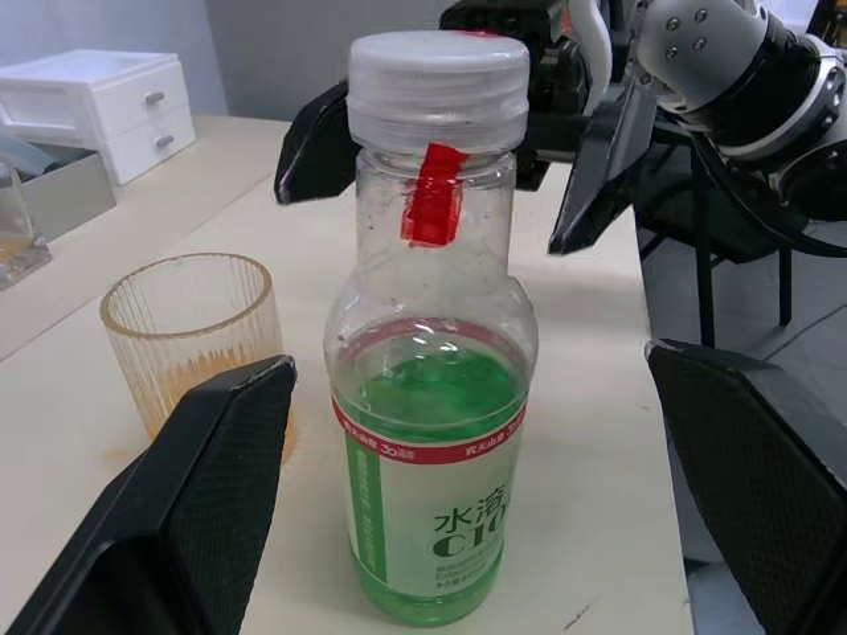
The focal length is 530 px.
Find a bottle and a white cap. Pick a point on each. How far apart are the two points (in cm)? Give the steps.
Bottle: pixel (430, 343), depth ~ 14.1 cm
White cap: pixel (451, 89), depth ~ 10.5 cm
Difference across the image ~ 5.3 cm
Depth difference = 14.1 - 10.5 = 3.6 cm
Distance = sqrt(difference across the image**2 + depth difference**2) = sqrt(5.3**2 + 3.6**2) = 6.4 cm
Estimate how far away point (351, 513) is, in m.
0.182
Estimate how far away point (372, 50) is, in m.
0.108
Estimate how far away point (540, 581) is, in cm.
21.3
